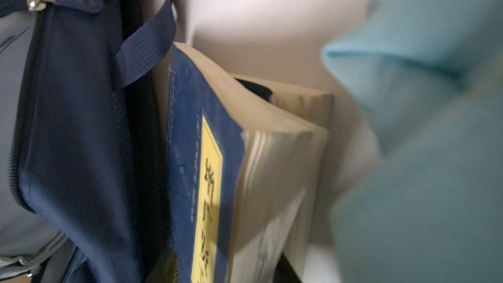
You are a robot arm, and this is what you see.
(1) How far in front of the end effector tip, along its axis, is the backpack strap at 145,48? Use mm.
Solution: Estimated 112 millimeters.
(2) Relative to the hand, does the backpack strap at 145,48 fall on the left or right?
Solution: It's left for the backpack strap at 145,48.
